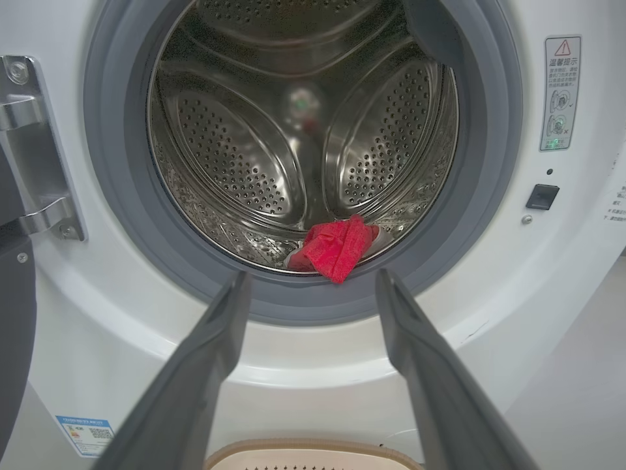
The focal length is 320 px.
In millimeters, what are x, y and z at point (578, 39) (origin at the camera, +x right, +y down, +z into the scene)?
(180, -133, 203)

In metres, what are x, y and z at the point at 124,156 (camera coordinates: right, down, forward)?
(-0.142, -0.059, 0.236)

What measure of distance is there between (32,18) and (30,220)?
0.134 meters

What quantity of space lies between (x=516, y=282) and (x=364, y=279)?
0.147 meters

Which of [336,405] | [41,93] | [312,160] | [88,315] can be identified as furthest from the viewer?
[312,160]

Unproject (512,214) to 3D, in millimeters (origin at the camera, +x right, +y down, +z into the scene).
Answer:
(175, -18, 275)

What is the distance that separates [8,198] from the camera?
20.0cm

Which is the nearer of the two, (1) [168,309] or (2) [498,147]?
(2) [498,147]

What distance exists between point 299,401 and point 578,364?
2.323ft

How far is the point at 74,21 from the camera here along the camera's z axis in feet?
0.616

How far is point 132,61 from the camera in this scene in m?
0.202

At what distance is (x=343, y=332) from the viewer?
34.5 cm

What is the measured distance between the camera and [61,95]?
8.27 inches

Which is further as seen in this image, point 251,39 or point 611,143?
point 251,39

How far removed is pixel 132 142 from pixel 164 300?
152mm

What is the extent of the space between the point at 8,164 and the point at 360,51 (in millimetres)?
477

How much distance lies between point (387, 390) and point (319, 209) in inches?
14.19

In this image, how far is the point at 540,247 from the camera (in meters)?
0.291

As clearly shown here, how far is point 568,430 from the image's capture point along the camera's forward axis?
565 millimetres

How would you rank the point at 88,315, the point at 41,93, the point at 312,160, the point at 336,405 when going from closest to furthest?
1. the point at 41,93
2. the point at 88,315
3. the point at 336,405
4. the point at 312,160

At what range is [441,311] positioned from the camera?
1.088ft

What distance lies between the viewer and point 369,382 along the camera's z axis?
14.05 inches
